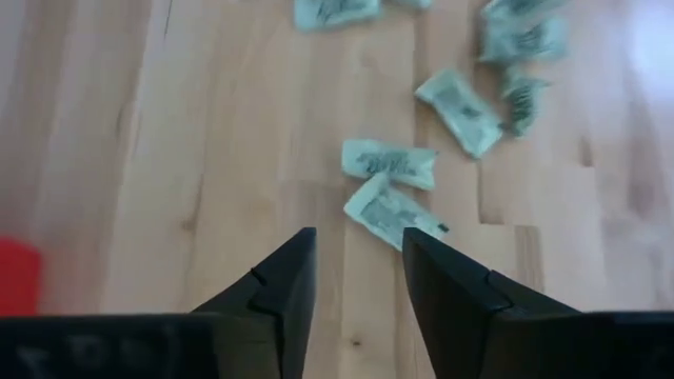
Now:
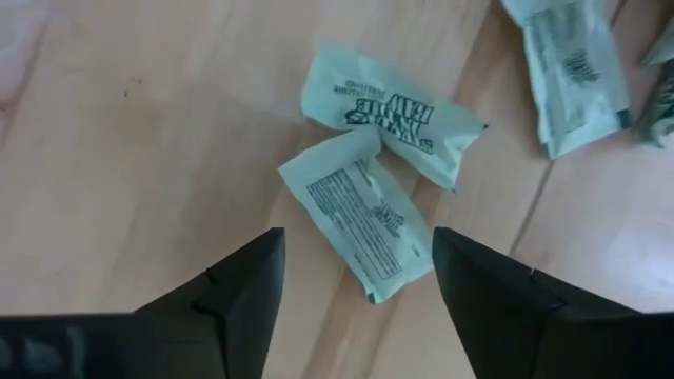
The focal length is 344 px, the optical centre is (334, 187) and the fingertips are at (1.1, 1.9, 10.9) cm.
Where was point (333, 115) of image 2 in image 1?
[361, 171]
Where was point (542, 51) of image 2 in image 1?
[448, 109]
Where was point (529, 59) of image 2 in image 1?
[443, 115]
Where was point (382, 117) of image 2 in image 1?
[385, 165]
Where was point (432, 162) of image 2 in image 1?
[418, 179]
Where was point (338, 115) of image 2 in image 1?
[363, 170]
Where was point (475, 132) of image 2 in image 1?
[432, 158]
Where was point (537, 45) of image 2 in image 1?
[444, 108]
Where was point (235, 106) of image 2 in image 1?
[309, 185]
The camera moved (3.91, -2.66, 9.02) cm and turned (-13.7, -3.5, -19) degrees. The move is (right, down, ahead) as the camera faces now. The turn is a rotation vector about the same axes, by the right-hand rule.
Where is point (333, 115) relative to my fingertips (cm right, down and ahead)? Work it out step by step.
Match in image 1: (361, 171)
Lens distortion: small
Corrected for the turn = (361, 171) rotated by (13.7, 3.5, 19) degrees = (401, 101)
Shift in x = 401 − 333 = 68 px
Pixels from centre = 401 − 334 = 67 px
Depth = (focal length × move right − pixels from centre × move ahead) / shift = (344 × 3.91 − 67 × 9.02) / 68 = (1345.04 − 604.34) / 68 = 740.7 / 68 = 10.9 cm
Right of the camera = (x − centre x) × depth / focal length = (333 − 334) × 10.9 / 344 = 0.0 cm
Down from the camera = (y − centre y) × depth / focal length = (115 − 187) × 10.9 / 344 = -2.3 cm
From the fingertips = (right, down, depth) − fingertips = (0.0, -2.3, 10.9) − (1.1, 1.9, 10.9) = (-1.1, -4.2, 0.0) cm
Would closing now pinch that exact spot? no
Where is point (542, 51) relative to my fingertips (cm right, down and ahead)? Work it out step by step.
Match in image 1: (448, 109)
Lens distortion: small
Corrected for the turn = (448, 109) rotated by (13.7, 3.5, 19) degrees = (517, 65)
Shift in x = 517 − 542 = -25 px
Pixels from centre = 517 − 334 = 183 px
Depth = (focal length × move right − pixels from centre × move ahead) / shift = (344 × 3.91 − 183 × 9.02) / (-25) = (1345.04 − 1650.66) / (-25) = -305.62 / (-25) = 12.2 cm
Right of the camera ≈ 7.5 cm
Down from the camera ≈ -4.9 cm
From the fingertips = (right, down, depth) − fingertips = (7.5, -4.9, 12.2) − (1.1, 1.9, 10.9) = (6.4, -6.8, 1.3) cm
Would closing now pinch that exact spot? no
